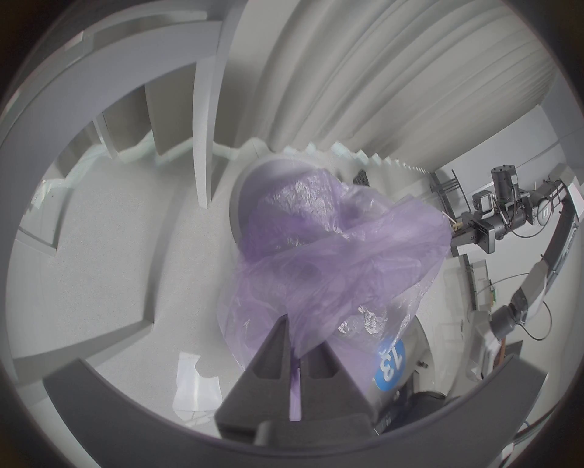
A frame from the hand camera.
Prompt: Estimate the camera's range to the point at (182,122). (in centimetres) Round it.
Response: 35 cm

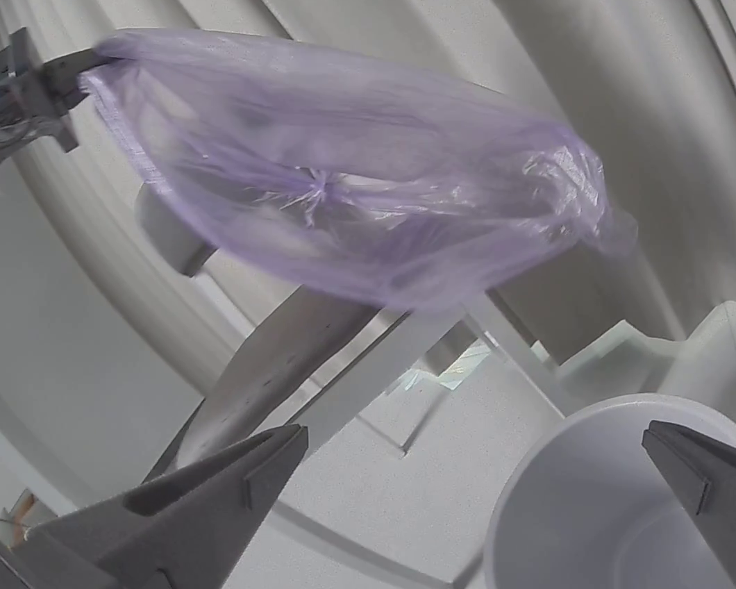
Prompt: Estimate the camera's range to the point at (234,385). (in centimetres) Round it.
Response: 38 cm

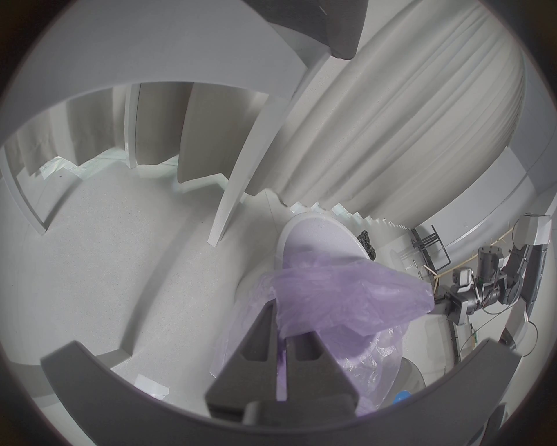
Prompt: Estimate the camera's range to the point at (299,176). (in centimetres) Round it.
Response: 49 cm

